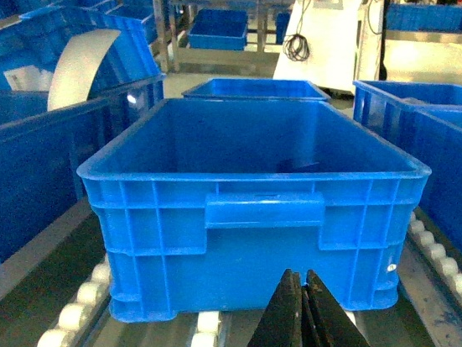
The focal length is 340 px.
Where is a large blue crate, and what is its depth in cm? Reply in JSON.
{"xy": [214, 197], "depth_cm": 28.6}
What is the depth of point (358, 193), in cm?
30.6
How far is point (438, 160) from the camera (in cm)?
56.4
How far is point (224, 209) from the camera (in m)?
0.28
